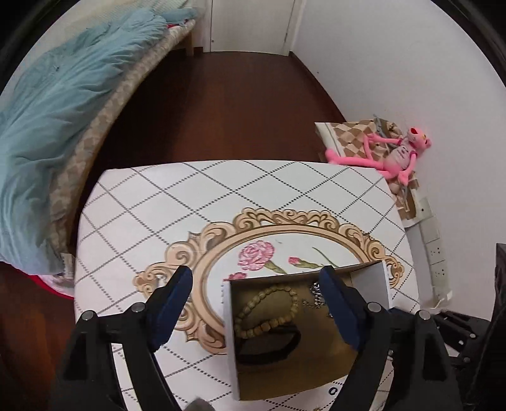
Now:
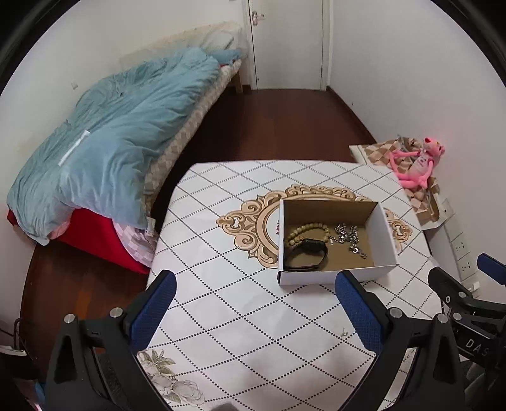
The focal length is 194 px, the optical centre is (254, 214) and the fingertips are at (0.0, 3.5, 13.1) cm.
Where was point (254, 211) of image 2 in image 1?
[186, 264]
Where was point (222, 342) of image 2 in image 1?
out of view
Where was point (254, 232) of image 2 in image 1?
[188, 301]
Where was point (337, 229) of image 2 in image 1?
[312, 288]
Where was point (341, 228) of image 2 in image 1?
[317, 287]
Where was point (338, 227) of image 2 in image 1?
[313, 286]
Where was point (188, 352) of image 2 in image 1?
out of view
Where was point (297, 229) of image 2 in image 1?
[253, 299]
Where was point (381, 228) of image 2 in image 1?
[379, 291]
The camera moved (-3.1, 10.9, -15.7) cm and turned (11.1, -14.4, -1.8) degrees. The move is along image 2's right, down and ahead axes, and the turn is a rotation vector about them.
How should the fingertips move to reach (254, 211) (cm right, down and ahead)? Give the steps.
Same point in image 1: (186, 264)
Lens distortion: small
Without the rotation = (186, 264) rotated by (-11.1, 14.4, 1.8) degrees = (233, 301)
Disparity in y = 301 - 211 = 90 px
Pixels from centre = 301 - 214 = 87 px
Depth = (focal length * move down - pixels from centre * move ahead) / disparity = (194 * 10.9 - 87 * (-15.7)) / 90 = (2114.6 - (-1365.9)) / 90 = 3480.5 / 90 = 38.7 cm
Right of the camera = (x - centre x) * depth / focal length = (254 - 254) * 38.7 / 194 = 0.0 cm
Down from the camera = (y - centre y) * depth / focal length = (211 - 214) * 38.7 / 194 = -0.6 cm
Offset = (right, down, depth) - fingertips = (0.0, -0.6, 38.7) - (0.0, 3.5, 13.1) = (0.0, -4.1, 25.6) cm
Between the fingers? no
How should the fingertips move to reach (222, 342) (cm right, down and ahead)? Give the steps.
Same point in image 1: out of view, so can't triangulate
Depth ~ 24.2 cm
Right of the camera ~ -4.8 cm
Down from the camera ~ 19.2 cm
Offset = (right, down, depth) - fingertips = (-4.8, 19.2, 24.2) - (0.0, 3.5, 13.1) = (-4.8, 15.7, 11.1) cm
Between the fingers? no
